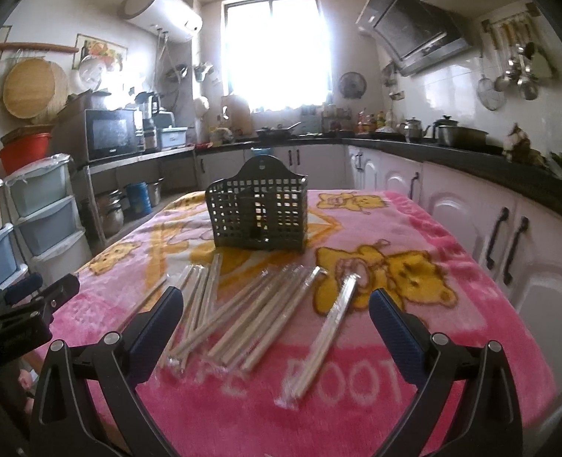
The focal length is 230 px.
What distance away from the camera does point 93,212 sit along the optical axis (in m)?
0.746

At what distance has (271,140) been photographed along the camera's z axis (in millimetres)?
1773

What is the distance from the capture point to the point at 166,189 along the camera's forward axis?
6.083 feet

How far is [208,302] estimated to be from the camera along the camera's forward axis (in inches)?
11.23

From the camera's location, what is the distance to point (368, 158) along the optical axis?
47.22 inches

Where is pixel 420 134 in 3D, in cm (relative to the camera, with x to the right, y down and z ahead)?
(76.7, -51.4, 100.3)

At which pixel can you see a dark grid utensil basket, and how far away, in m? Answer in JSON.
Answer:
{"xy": [258, 213], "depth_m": 0.394}

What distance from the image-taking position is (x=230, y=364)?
19.2 centimetres

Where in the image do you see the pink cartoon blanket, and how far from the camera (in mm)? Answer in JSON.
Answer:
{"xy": [446, 280], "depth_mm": 270}

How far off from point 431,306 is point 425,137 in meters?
1.210

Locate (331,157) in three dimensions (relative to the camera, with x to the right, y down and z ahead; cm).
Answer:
(41.3, -57.6, 175.4)

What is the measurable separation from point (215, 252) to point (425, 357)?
1.322 ft

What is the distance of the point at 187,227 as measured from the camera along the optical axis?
553mm

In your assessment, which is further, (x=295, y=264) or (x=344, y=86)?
(x=344, y=86)

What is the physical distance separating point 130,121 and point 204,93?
4.530 ft

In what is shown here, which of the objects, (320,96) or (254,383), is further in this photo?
(320,96)

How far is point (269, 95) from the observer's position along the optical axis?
7.040ft

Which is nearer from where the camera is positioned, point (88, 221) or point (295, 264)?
point (295, 264)

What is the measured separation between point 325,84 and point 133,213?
218.7 centimetres
